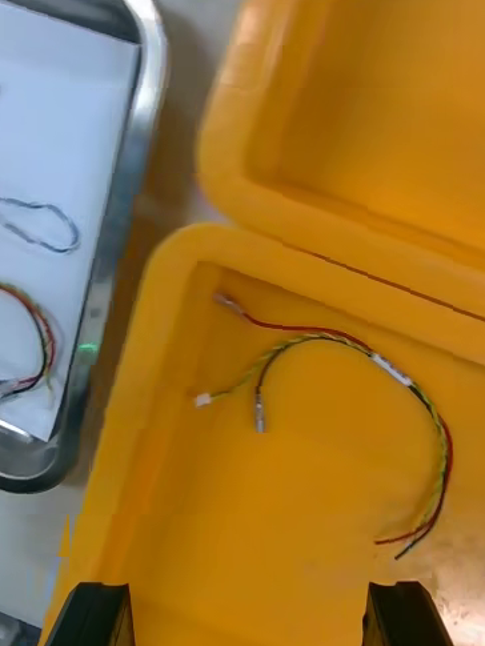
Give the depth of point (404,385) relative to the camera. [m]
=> 0.263 m
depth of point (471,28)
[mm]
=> 221 mm
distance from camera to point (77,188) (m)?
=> 0.262 m
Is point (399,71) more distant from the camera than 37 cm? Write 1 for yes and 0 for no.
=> 0
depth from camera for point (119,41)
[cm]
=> 24.1 cm
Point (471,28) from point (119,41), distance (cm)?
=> 15.2 cm
